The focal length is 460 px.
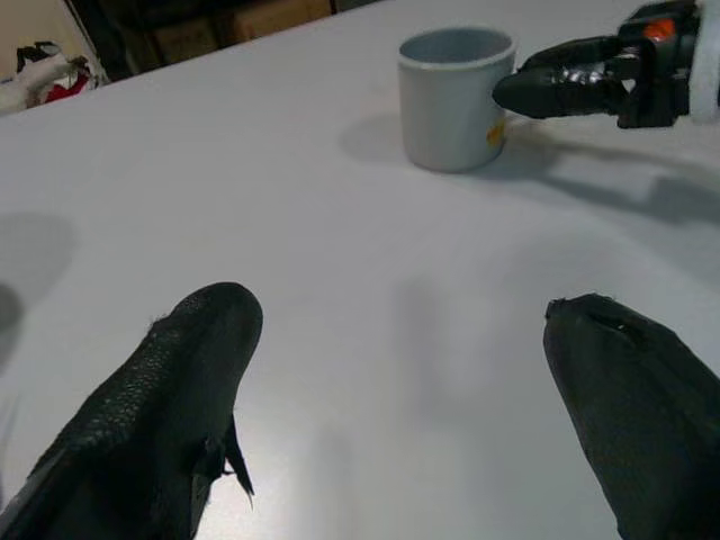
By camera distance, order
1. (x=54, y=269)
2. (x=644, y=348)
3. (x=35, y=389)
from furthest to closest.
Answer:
1. (x=54, y=269)
2. (x=35, y=389)
3. (x=644, y=348)

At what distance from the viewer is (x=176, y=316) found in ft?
0.26

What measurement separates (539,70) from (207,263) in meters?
0.24

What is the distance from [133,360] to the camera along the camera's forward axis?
0.07 meters

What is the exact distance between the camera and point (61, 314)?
0.907ft

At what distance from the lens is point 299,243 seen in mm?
301

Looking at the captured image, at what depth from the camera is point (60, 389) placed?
0.23 meters

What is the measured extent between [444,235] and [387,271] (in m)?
0.05

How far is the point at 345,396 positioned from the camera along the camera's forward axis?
0.22 metres

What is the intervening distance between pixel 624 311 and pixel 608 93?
20.6 cm

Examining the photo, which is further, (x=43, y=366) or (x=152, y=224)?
(x=152, y=224)

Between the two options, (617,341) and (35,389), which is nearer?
(617,341)

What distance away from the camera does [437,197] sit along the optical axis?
31.9cm

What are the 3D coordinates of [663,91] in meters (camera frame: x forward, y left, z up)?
(0.232, -0.154, 0.092)

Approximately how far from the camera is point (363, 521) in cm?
17.6

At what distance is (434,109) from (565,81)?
0.08 meters

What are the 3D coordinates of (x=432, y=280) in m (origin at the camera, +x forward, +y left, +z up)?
(0.263, -0.040, -0.005)

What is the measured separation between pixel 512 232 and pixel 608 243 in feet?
0.18

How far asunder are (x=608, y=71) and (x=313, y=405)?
0.748ft

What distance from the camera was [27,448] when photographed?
0.21 metres

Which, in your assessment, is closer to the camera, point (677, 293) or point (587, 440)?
point (587, 440)

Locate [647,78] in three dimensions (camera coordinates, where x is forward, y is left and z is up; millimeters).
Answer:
(230, -145, 98)

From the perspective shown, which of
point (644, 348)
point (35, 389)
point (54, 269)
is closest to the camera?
point (644, 348)
